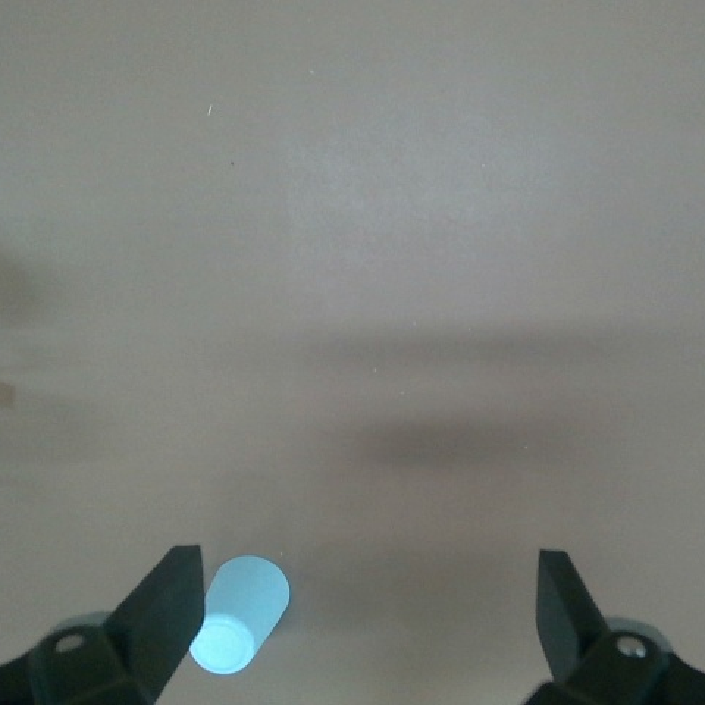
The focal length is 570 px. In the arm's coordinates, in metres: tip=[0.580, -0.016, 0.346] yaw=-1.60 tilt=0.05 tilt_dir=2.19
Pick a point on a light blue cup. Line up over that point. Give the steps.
Light blue cup: at (248, 594)
Going straight down, the gripper lands at: (413, 364)
Error right in the image ≈ -0.146 m
Error up in the image ≈ -0.198 m
Image right, in the arm's axes = (cos(yaw), sin(yaw)) = (cos(-1.60), sin(-1.60)) = (-0.029, -1.000)
Image up, in the arm's axes = (-sin(yaw), cos(yaw)) = (1.000, -0.029)
Move = error right · image right + error up · image up = -0.146 · (-0.029, -1.000) + (-0.198) · (1.000, -0.029) = (-0.194, 0.152) m
Goal = tip + move = (0.580, -0.016) + (-0.194, 0.152) = (0.386, 0.136) m
Length of the move = √((-0.194)² + 0.152²) = 0.246 m
Already lined up (within 0.02 m)? 0.246 ≥ 0.02, so no
